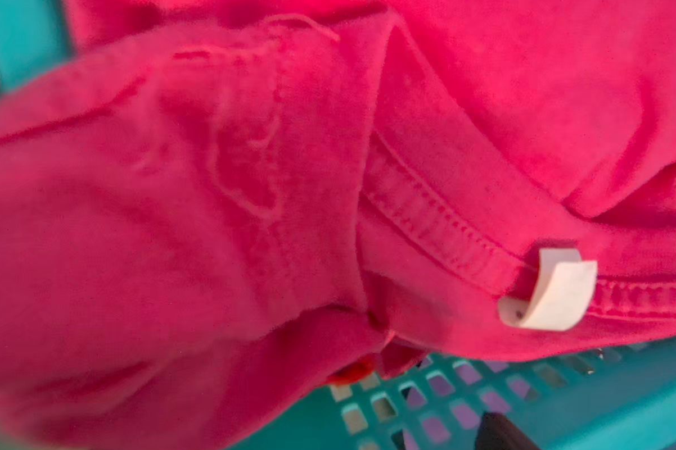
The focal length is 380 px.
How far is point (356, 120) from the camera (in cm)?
7.9
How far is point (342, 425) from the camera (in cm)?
11.7
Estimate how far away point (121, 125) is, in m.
0.069
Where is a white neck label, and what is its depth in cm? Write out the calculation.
Pixel: (549, 291)
Opposite edges: (524, 329), (581, 259)
Span in the image = √((581 − 524)² + (329 − 259)²) = 90 px
Physical span ≈ 2.3 cm
Depth = focal length × physical span ÷ span in the image = 380 × 2.3 ÷ 90 = 9.7 cm
